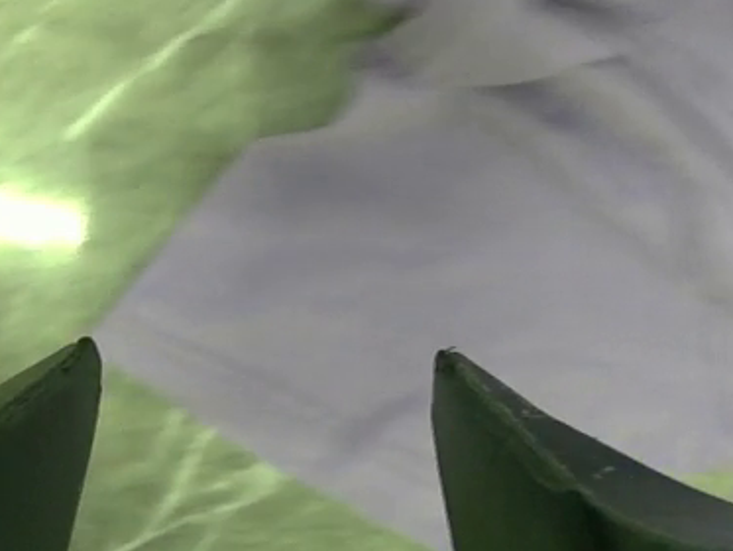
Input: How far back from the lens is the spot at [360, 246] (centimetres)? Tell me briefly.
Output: In camera coordinates, the spot at [360, 246] has a depth of 23.9 cm.
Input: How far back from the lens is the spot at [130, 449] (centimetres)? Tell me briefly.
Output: In camera coordinates, the spot at [130, 449] has a depth of 25.1 cm.
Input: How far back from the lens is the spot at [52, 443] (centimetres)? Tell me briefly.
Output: In camera coordinates, the spot at [52, 443] has a depth of 11.7 cm.
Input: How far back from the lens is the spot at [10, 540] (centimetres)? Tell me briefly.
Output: In camera coordinates, the spot at [10, 540] has a depth of 10.1 cm.
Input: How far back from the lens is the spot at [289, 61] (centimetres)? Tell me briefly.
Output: In camera coordinates, the spot at [289, 61] has a depth of 21.5 cm.
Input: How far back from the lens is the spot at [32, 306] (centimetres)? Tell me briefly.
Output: In camera coordinates, the spot at [32, 306] has a depth of 22.5 cm.
